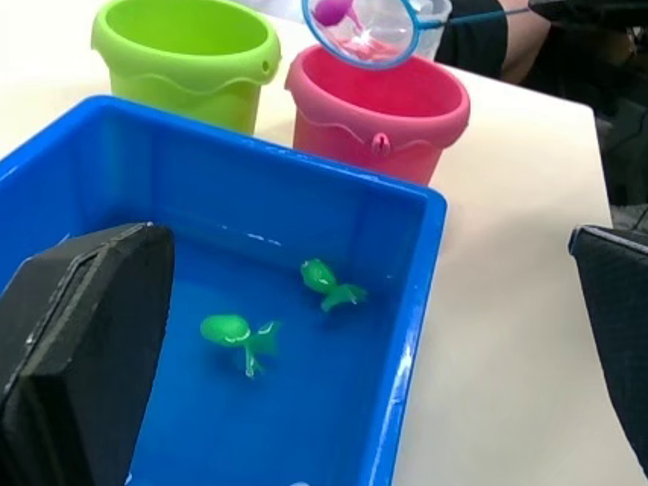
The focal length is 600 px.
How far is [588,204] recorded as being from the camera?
480mm

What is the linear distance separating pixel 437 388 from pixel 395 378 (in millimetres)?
97

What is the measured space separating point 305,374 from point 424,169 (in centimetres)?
14.6

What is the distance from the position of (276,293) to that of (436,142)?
0.125 m

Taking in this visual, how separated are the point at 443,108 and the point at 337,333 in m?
0.169

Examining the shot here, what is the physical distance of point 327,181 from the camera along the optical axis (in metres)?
0.307

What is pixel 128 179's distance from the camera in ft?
1.071

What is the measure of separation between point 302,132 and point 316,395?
162 mm

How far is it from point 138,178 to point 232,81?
0.079 m

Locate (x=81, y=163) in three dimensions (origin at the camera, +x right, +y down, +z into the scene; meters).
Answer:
(-0.121, -0.039, 0.299)

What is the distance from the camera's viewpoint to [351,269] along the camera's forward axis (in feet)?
1.069

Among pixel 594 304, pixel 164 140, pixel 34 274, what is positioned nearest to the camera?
pixel 34 274

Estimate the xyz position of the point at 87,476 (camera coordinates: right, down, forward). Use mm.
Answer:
(-26, 25, 64)

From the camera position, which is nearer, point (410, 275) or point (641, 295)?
point (641, 295)

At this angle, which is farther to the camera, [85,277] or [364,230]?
[364,230]

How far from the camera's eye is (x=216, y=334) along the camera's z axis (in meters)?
0.278

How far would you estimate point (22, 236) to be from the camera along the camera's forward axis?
0.890 feet

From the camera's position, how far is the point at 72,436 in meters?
0.061

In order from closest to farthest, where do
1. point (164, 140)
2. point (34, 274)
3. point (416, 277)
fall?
point (34, 274), point (416, 277), point (164, 140)

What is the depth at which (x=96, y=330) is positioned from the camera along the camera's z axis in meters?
0.064

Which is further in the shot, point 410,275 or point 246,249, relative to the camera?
point 246,249

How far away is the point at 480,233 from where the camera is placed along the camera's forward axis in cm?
41.9

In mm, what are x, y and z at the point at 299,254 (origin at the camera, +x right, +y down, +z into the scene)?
(-14, 7, 332)
